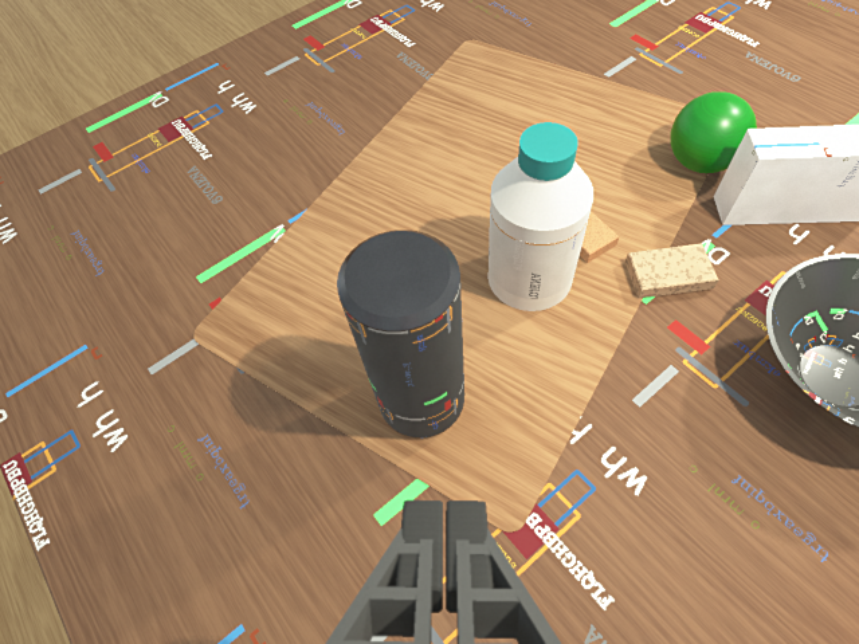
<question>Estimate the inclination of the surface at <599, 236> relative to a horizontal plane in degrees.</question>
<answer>1 deg</answer>
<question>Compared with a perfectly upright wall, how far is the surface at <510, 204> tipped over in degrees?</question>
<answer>34 deg</answer>
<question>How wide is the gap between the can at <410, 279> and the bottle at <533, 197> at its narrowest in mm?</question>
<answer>62mm</answer>
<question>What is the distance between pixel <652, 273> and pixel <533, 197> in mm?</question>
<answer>122mm</answer>
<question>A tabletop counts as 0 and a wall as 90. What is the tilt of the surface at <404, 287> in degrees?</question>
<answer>0 deg</answer>
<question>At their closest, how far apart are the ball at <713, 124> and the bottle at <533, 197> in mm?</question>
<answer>115mm</answer>
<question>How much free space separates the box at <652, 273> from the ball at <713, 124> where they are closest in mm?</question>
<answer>64mm</answer>
